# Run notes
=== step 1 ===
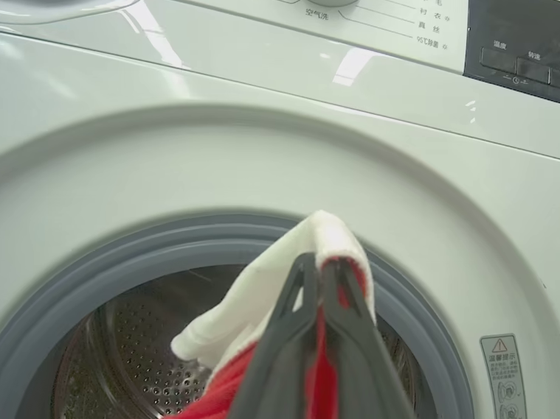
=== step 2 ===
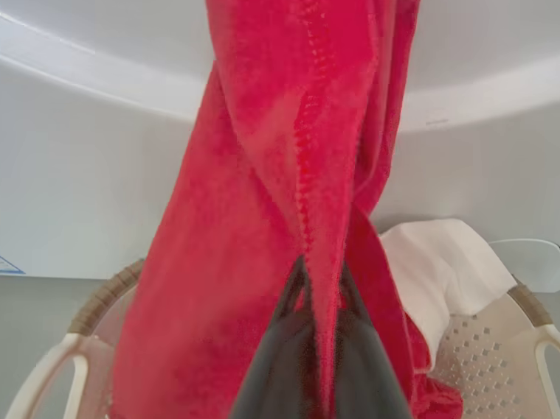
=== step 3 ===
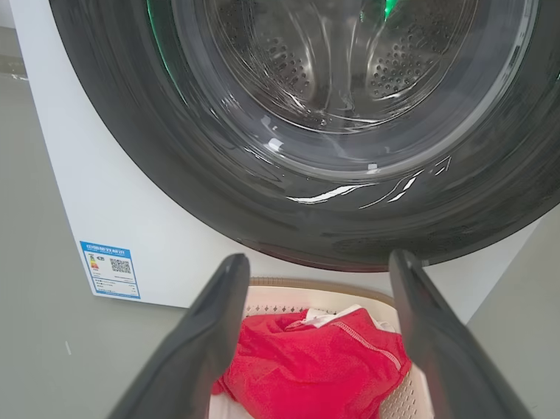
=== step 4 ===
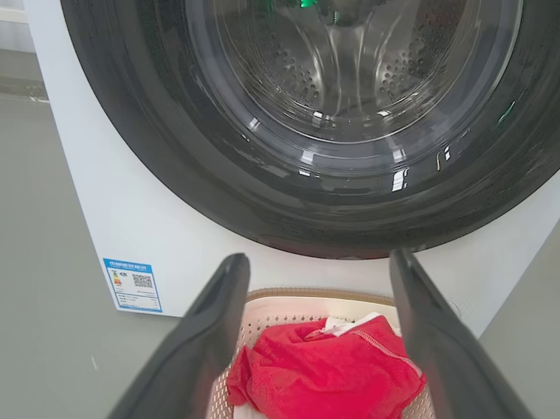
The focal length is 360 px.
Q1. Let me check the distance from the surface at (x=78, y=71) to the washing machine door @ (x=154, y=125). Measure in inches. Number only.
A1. 3.4

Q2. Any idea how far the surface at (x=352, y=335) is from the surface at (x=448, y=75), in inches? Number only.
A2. 11.6

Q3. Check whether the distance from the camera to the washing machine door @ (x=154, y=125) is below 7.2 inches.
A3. No

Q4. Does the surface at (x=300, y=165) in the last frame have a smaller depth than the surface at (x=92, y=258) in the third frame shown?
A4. Yes

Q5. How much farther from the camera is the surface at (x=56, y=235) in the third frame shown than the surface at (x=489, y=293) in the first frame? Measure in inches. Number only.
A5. 18.6

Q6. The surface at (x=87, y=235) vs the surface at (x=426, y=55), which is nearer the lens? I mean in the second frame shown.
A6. surface at (x=426, y=55)

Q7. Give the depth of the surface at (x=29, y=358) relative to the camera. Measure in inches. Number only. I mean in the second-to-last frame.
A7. 19.9

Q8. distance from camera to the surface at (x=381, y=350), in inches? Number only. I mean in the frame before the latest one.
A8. 15.7

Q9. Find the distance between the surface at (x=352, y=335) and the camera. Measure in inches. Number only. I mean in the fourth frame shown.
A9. 15.8

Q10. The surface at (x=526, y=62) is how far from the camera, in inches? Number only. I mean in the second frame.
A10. 5.7

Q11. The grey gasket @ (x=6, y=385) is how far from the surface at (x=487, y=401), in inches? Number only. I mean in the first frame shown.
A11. 10.5

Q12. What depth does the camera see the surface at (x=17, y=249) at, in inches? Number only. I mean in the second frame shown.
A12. 12.3

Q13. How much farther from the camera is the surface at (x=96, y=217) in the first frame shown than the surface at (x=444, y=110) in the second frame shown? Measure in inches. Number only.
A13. 1.3

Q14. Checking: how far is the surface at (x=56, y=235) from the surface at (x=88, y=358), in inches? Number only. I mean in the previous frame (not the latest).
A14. 10.1

